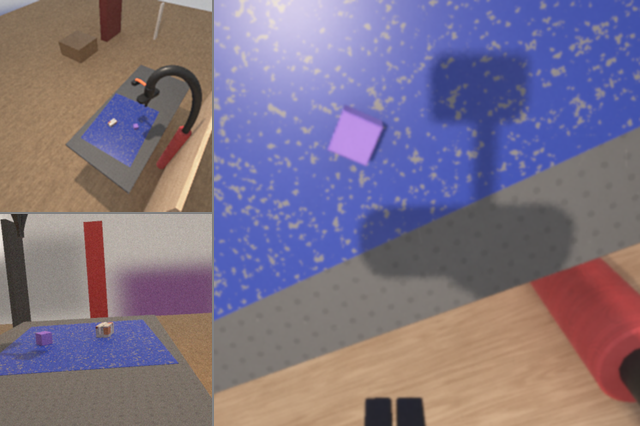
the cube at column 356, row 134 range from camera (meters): 0.347
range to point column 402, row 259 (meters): 0.420
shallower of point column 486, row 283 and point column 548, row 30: point column 548, row 30
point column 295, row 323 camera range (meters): 0.429
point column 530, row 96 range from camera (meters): 0.385
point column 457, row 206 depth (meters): 0.409
